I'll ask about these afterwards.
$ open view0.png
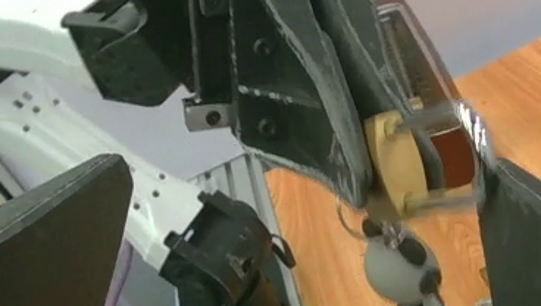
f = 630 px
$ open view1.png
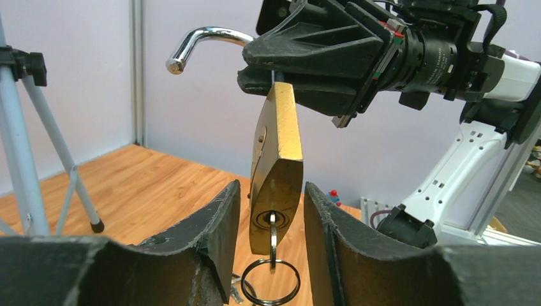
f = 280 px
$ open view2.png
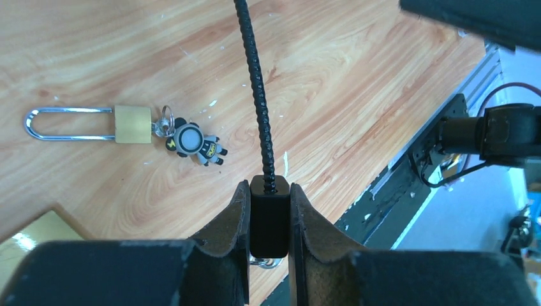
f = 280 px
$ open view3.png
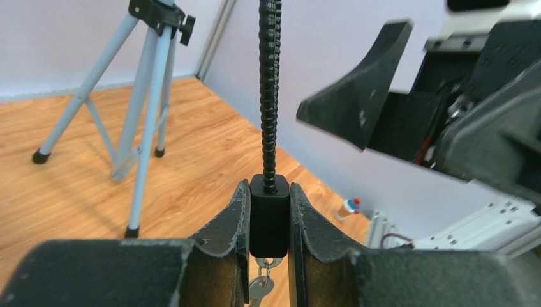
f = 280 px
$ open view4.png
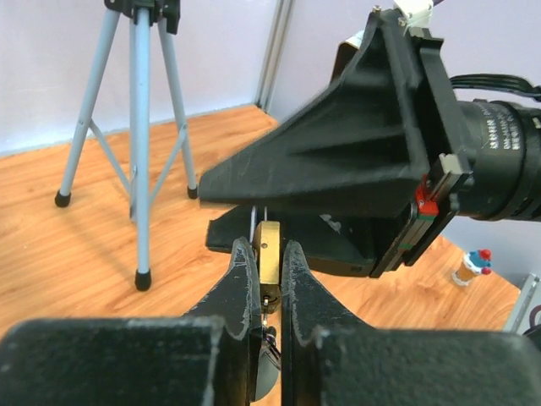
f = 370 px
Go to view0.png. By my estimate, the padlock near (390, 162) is 17.3 centimetres from the camera.
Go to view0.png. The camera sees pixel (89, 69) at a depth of 38.6 centimetres.
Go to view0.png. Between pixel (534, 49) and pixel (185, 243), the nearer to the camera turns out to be pixel (185, 243).
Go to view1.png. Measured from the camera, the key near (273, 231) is 10.8 centimetres away.
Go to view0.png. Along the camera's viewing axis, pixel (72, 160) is 51.5 centimetres out.
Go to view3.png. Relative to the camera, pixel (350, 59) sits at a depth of 73.4 centimetres.
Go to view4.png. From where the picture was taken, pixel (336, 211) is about 13.4 centimetres away.
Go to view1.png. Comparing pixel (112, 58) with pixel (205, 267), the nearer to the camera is pixel (205, 267).
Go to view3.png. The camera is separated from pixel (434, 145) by 18.1 centimetres.
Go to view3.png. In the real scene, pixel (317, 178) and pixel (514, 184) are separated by 77.3 centimetres, point to point.
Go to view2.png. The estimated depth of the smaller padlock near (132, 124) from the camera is 21.4 centimetres.
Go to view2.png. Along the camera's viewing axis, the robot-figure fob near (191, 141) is 23.4 centimetres out.
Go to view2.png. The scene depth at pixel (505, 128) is 37.9 centimetres.
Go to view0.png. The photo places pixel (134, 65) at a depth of 35.2 centimetres.
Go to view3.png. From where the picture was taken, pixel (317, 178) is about 89.6 centimetres away.
